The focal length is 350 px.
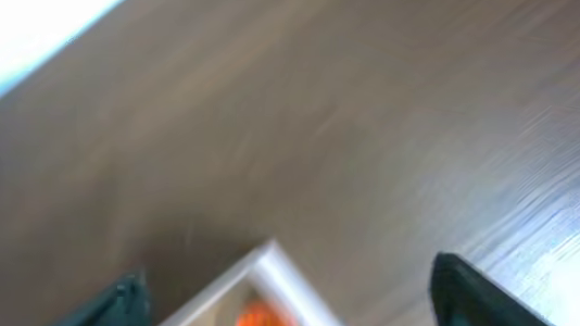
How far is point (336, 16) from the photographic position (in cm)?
33.6

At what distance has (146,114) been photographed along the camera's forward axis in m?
0.335

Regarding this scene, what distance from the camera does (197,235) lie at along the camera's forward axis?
1.030 ft

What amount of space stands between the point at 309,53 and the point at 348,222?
0.522 ft

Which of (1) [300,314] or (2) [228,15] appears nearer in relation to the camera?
(1) [300,314]

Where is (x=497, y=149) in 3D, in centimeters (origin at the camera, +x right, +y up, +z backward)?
(17.7, 1.2, -30.8)

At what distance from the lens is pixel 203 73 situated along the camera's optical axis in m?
0.337

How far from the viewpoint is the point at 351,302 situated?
0.975 ft

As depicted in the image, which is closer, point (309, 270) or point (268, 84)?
point (309, 270)

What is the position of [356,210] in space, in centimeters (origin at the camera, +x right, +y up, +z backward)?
(5.7, -4.1, -30.8)

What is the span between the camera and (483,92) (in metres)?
0.316

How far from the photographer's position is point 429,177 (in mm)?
308

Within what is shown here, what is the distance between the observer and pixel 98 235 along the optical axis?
1.050ft

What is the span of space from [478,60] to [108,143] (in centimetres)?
35.3

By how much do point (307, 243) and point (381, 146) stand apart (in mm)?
107

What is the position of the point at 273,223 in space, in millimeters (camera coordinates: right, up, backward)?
(-15, -53, -311)

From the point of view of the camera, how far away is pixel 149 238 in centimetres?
31.6

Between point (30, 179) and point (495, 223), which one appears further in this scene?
point (30, 179)

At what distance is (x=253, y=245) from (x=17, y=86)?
11.69 inches

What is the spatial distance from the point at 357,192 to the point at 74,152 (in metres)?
0.274

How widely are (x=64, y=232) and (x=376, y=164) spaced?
29.7cm
